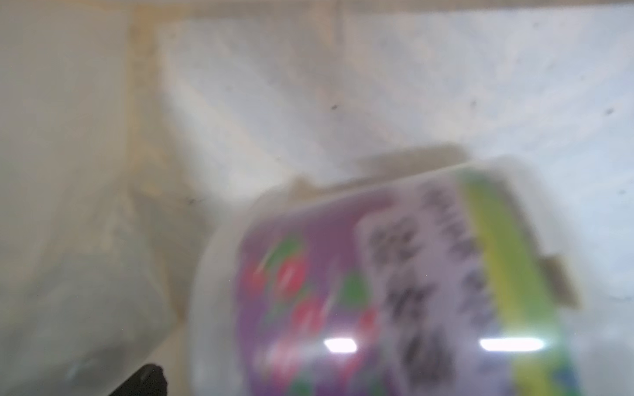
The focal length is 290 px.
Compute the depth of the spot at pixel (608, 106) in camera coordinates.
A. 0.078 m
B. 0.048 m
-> A. 0.078 m
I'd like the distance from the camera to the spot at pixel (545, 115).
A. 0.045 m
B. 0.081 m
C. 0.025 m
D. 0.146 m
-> B. 0.081 m
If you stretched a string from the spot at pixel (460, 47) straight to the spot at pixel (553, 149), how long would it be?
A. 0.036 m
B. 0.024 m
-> A. 0.036 m
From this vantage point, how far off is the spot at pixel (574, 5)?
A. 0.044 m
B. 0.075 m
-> B. 0.075 m
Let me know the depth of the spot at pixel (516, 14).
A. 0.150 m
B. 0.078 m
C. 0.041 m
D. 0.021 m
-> B. 0.078 m
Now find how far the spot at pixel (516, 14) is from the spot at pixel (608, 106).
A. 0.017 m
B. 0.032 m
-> B. 0.032 m
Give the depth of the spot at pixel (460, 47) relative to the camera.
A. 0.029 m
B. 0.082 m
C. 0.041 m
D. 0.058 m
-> B. 0.082 m
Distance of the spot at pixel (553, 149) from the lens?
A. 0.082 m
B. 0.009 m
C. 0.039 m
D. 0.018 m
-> A. 0.082 m
